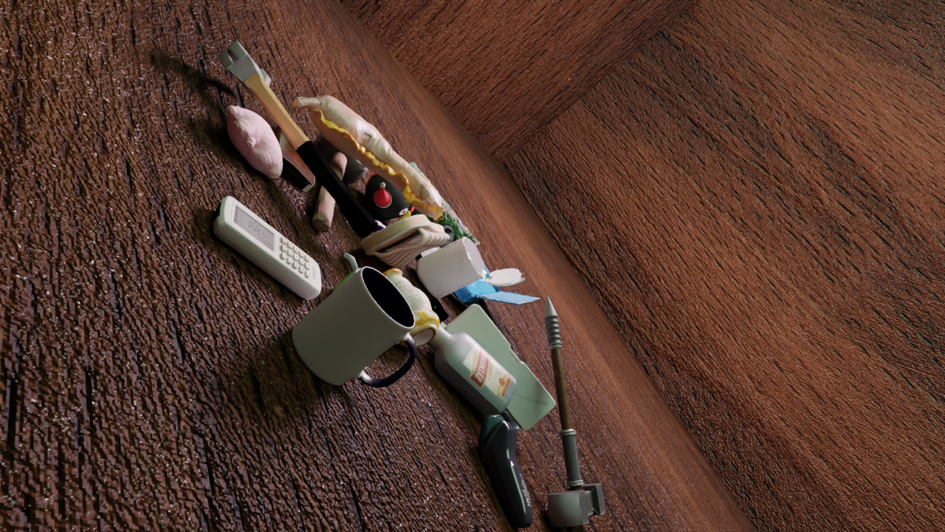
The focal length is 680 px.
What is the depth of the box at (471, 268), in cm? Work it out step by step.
Opposite edges: (424, 286), (519, 270)
Physical size ≈ 16.2 cm
Apparent size = √((519 - 424)² + (286 - 270)²) = 96 px
Depth = focal length · physical size / apparent size = 680 · 16.2 / 96 = 114.8 cm
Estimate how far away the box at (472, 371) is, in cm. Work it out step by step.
Opposite edges: (446, 325), (530, 428)
Physical size ≈ 20.3 cm
Apparent size = √((530 - 446)² + (428 - 325)²) = 133 px
Depth = focal length · physical size / apparent size = 680 · 20.3 / 133 = 103.8 cm
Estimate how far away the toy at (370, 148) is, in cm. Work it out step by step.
Opposite edges: (299, 97), (444, 209)
Physical size ≈ 28.6 cm
Apparent size = √((444 - 299)² + (209 - 97)²) = 183 px
Depth = focal length · physical size / apparent size = 680 · 28.6 / 183 = 106.3 cm
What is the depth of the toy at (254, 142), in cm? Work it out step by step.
Opposite edges: (226, 107), (282, 171)
Physical size ≈ 10.9 cm
Apparent size = √((282 - 226)² + (171 - 107)²) = 85 px
Depth = focal length · physical size / apparent size = 680 · 10.9 / 85 = 87.2 cm
